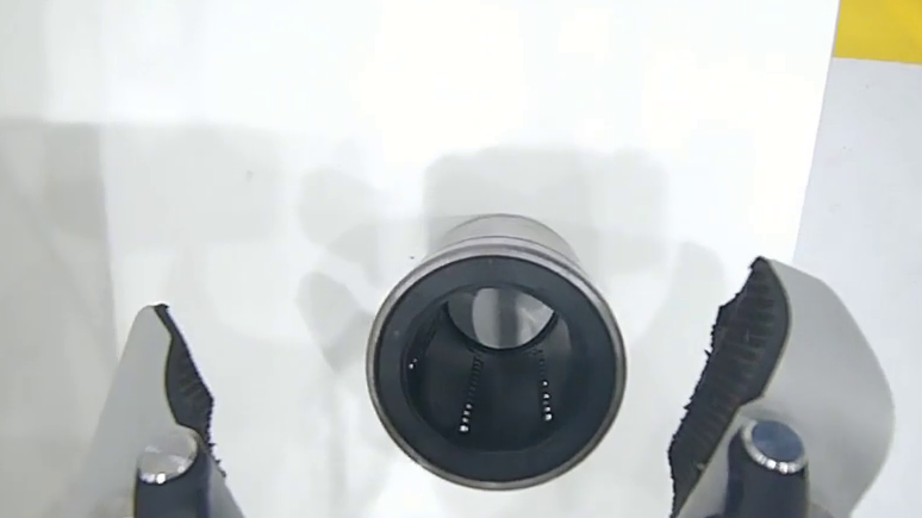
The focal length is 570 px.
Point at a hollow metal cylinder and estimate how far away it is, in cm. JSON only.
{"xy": [517, 314], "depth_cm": 17.3}
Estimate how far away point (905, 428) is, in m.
0.755
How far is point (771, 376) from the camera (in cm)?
8.6
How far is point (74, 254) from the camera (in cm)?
18.7
